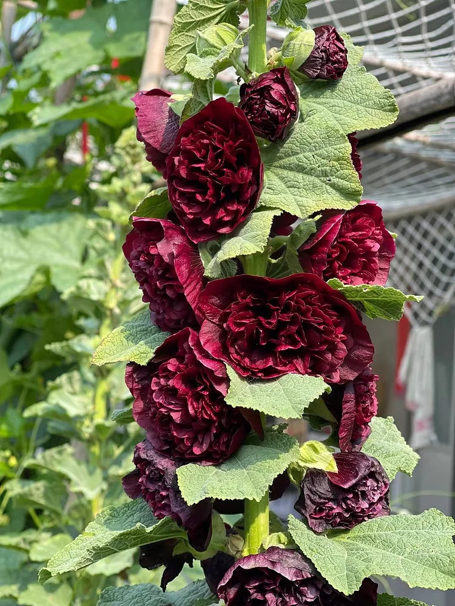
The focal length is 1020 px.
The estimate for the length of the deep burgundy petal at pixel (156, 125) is 5.5 cm.
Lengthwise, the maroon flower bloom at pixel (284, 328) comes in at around 10.0 cm.
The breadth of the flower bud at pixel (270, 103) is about 3.4 cm.
